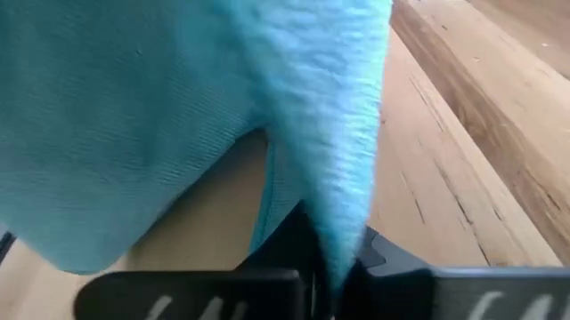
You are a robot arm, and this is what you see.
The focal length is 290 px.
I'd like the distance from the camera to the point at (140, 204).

141 mm

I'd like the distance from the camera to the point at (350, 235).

73 mm

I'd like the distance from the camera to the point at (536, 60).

120 mm

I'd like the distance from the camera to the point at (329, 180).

86 mm

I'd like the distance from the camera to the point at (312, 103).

96 mm

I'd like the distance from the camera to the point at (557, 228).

85 mm

